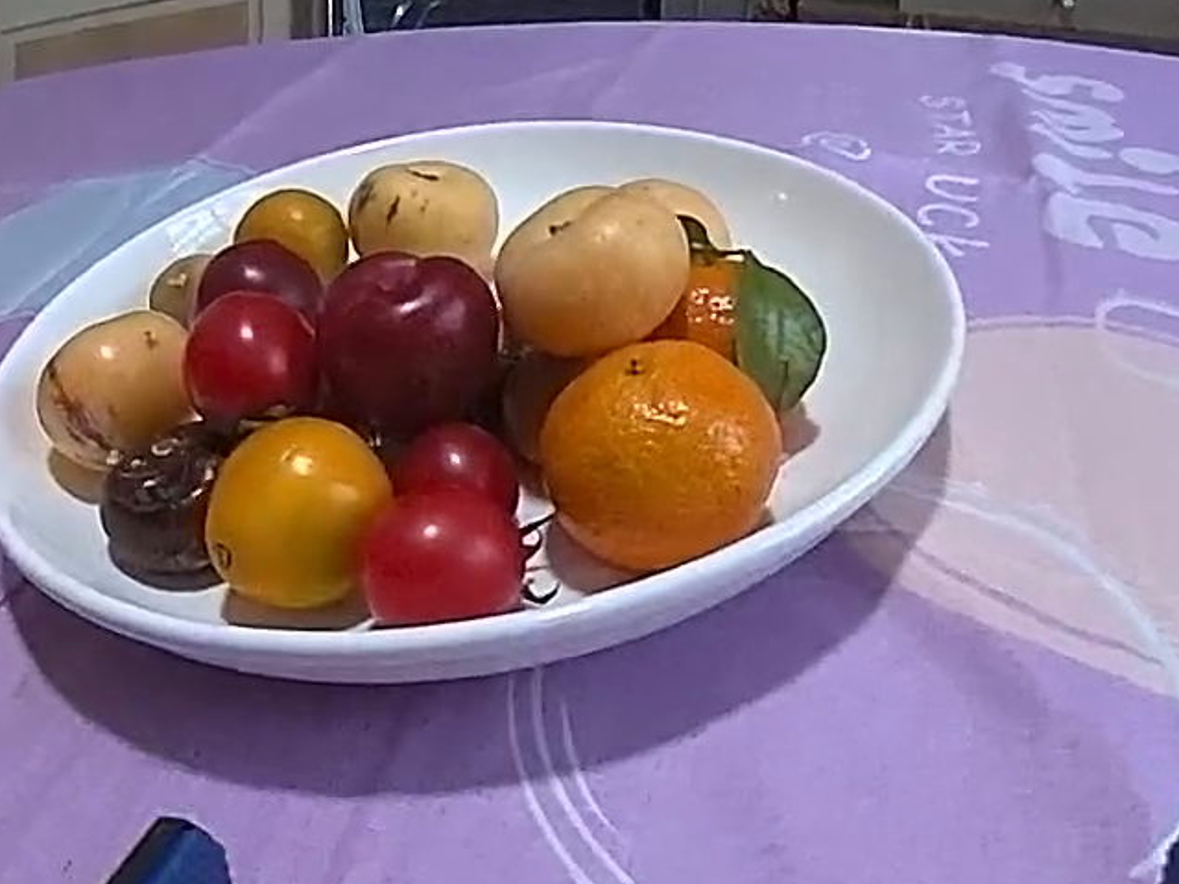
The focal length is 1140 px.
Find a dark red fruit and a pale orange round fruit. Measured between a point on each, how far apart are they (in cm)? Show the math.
Dark red fruit: at (253, 360), depth ≈ 22.8 cm
Pale orange round fruit: at (665, 443), depth ≈ 21.4 cm
Gap in the image plane ≈ 9.1 cm
Depth gap = 22.8 - 21.4 = 1.4 cm
Straight-line distance = sqrt(gap in the image plane^2 + depth gap^2) = sqrt(9.1^2 + 1.4^2) = 9.2 cm
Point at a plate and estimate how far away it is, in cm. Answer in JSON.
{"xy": [890, 301], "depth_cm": 29.5}
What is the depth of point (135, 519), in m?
0.226
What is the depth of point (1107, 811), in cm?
19.6
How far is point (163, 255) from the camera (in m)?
0.327
